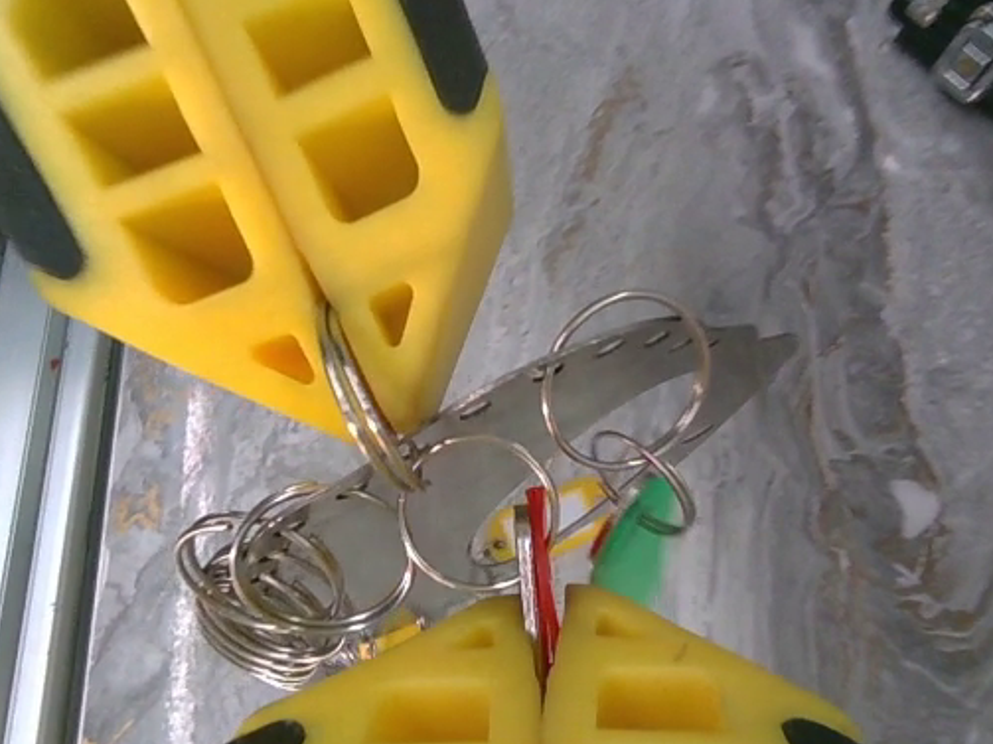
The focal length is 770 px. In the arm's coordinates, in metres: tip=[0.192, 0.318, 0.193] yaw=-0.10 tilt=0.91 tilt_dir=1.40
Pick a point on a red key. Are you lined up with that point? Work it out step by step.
Red key: pixel (532, 567)
Where the gripper would land if lowered straight down: (493, 695)
Offset right in the picture ≈ -0.002 m
Offset up in the picture ≈ 0.007 m
Picture right, in the arm's axes = (cos(yaw), sin(yaw)) = (cos(-0.10), sin(-0.10)) = (0.995, -0.100)
Picture up, in the arm's axes = (-sin(yaw), cos(yaw)) = (0.100, 0.995)
Move = offset right × picture right + offset up × picture up = -0.002 × (0.995, -0.100) + 0.007 × (0.100, 0.995) = (-0.001, 0.007) m
Goal = tip + move = (0.192, 0.318) + (-0.001, 0.007) = (0.191, 0.325) m
Distance to move = √((-0.001)² + 0.007²) = 0.007 m
Lined up (within 0.02 m)? 0.007 < 0.02, so yes
